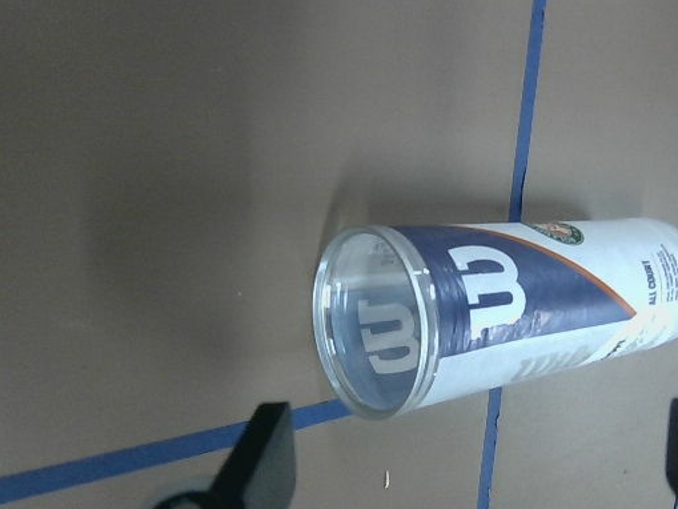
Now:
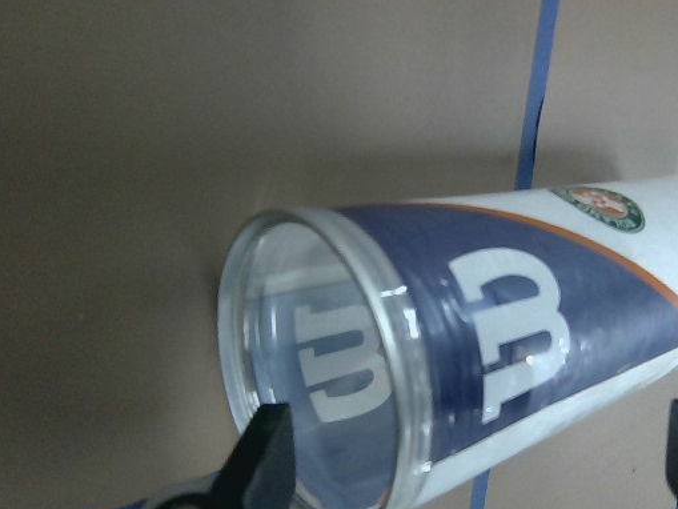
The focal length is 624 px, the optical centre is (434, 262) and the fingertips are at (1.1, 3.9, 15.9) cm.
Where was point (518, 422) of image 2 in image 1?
[495, 346]
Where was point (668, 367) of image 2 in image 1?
[611, 339]
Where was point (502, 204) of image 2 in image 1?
[487, 226]
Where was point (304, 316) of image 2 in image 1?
[364, 307]
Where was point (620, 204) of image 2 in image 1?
[567, 229]
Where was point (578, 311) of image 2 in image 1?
[532, 285]
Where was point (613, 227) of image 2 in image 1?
[559, 241]
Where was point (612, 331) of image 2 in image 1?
[554, 299]
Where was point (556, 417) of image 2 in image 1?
[522, 351]
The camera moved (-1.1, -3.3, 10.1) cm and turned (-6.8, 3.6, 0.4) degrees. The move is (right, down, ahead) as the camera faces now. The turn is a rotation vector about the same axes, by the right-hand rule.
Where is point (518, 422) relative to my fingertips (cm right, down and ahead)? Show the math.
Match in image 1: (495, 346)
Lens distortion: small
Corrected for the turn = (495, 346) rotated by (6.8, -3.6, -0.4) degrees = (456, 271)
Disparity in y = 271 − 422 = -151 px
Pixels from centre = 271 − 262 = 9 px
Depth = (focal length × move down − pixels from centre × move ahead) ÷ disparity = (624 × (-3.3) − 9 × 10.1) ÷ (-151) = (-2059.2 − 90.9) ÷ (-151) = -2150.1 ÷ (-151) = 14.2 cm
Right of the camera = (x − centre x) × depth ÷ focal length = (518 − 434) × 14.2 ÷ 624 = 1.9 cm
Down from the camera = (y − centre y) × depth ÷ focal length = (422 − 262) × 14.2 ÷ 624 = 3.6 cm
From the fingertips = (right, down, depth) − fingertips = (1.9, 3.6, 14.2) − (1.1, 3.9, 15.9) = (0.8, -0.3, -1.7) cm
Would closing now pinch that exact spot? yes
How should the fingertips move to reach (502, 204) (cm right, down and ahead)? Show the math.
Match in image 1: (487, 226)
Lens distortion: small
Corrected for the turn = (487, 226) rotated by (6.8, -3.6, -0.4) degrees = (448, 151)
Disparity in x = 448 − 502 = -54 px
Pixels from centre = 448 − 434 = 14 px
Depth = (focal length × move right − pixels from centre × move ahead) ÷ disparity = (624 × (-1.1) − 14 × 10.1) ÷ (-54) = (-686.4 − 141.4) ÷ (-54) = -827.8 ÷ (-54) = 15.3 cm
Right of the camera = (x − centre x) × depth ÷ focal length = (502 − 434) × 15.3 ÷ 624 = 1.7 cm
Down from the camera = (y − centre y) × depth ÷ focal length = (204 − 262) × 15.3 ÷ 624 = -1.4 cm
From the fingertips = (right, down, depth) − fingertips = (1.7, -1.4, 15.3) − (1.1, 3.9, 15.9) = (0.6, -5.3, -0.6) cm
Would closing now pinch that exact spot? no
